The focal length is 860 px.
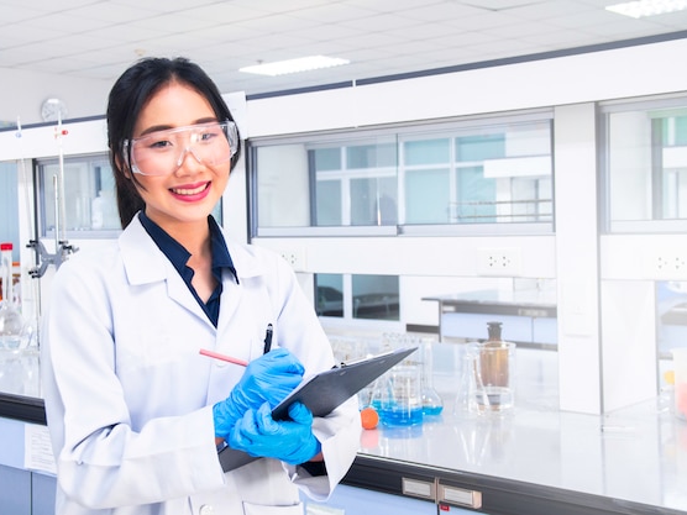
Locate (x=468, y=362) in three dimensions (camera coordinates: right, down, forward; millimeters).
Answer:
(373, 313, 2571)

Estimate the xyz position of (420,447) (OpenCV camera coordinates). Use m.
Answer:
(0.19, 0.47, 2.13)

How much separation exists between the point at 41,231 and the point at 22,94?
5.18 metres

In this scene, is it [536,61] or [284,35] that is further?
[284,35]

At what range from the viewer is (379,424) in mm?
2396

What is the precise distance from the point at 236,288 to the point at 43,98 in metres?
8.31

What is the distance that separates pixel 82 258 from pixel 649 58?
1579mm

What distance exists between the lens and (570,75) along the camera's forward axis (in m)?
2.40

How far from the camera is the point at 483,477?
1839 millimetres

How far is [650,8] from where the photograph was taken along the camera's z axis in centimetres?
708

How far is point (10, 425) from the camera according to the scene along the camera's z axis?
283 centimetres

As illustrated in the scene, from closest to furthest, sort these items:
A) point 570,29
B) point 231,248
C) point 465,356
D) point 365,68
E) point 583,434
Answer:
point 231,248 < point 583,434 < point 465,356 < point 570,29 < point 365,68

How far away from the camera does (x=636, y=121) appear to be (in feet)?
8.27

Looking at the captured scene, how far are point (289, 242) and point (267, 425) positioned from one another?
1.94m

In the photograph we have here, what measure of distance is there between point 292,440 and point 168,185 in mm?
472

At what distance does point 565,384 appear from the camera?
2556 mm

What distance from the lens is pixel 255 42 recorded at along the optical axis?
798 centimetres

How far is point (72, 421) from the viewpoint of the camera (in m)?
1.30

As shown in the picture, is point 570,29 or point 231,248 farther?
point 570,29

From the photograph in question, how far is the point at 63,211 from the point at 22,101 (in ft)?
19.5

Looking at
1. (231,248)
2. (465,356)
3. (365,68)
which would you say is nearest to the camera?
(231,248)

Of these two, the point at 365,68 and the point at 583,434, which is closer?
the point at 583,434

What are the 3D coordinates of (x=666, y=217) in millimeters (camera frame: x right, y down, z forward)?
(925, -113, 2482)
